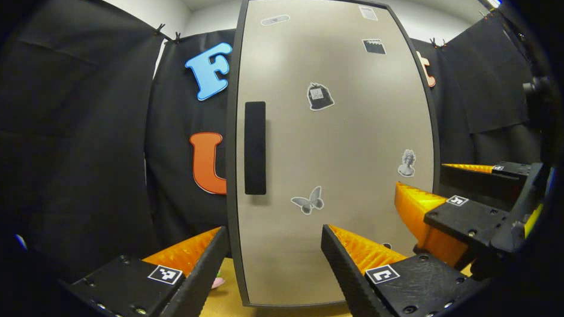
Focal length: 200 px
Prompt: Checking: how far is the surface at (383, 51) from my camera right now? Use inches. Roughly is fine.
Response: around 12 inches

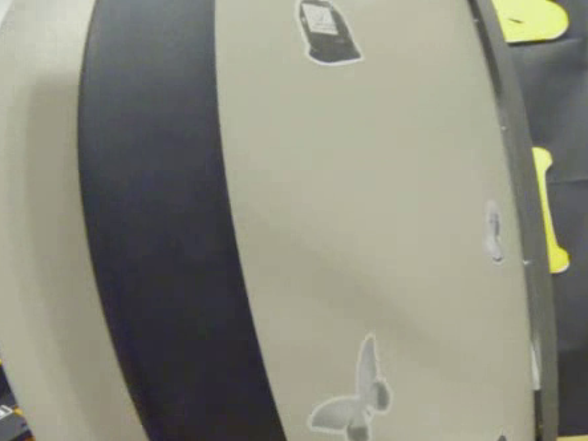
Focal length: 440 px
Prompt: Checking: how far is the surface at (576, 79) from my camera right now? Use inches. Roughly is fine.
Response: around 30 inches

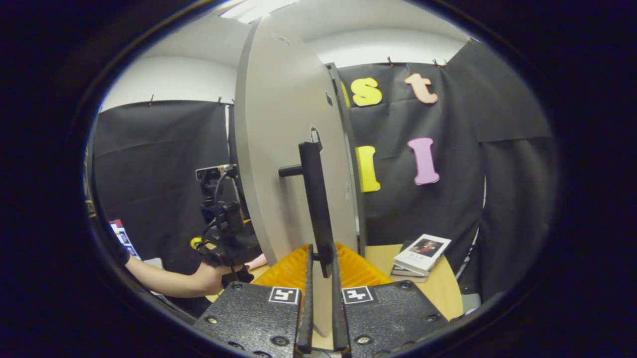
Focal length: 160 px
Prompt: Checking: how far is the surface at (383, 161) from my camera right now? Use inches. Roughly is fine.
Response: around 35 inches

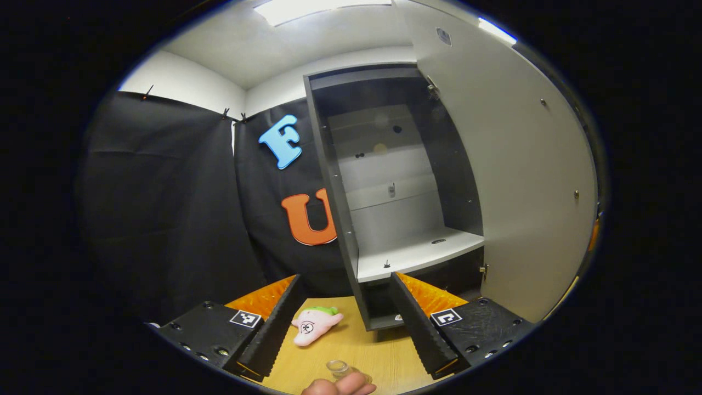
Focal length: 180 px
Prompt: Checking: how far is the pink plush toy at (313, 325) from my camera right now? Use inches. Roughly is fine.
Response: around 19 inches

